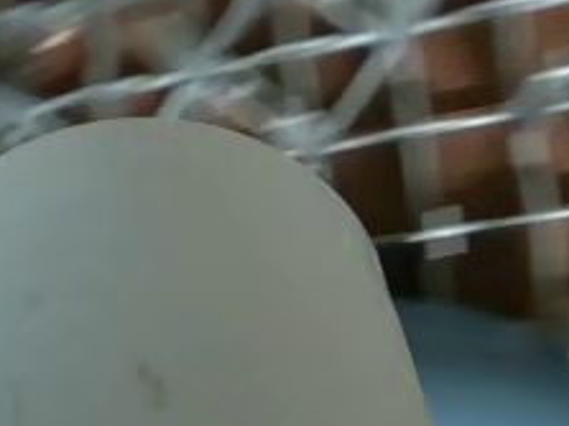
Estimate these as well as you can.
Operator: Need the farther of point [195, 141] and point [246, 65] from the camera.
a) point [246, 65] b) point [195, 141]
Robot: a)
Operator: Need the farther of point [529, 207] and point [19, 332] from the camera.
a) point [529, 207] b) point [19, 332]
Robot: a)
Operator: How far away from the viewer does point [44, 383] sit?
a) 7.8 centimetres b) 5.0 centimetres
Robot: a)
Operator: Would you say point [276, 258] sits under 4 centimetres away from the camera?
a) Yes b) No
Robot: b)
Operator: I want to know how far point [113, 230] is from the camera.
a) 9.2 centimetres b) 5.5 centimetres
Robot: a)
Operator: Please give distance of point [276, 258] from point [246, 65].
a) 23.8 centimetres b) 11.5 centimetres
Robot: a)
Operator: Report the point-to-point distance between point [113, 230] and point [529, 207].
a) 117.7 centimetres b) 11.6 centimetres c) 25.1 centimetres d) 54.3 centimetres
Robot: c)
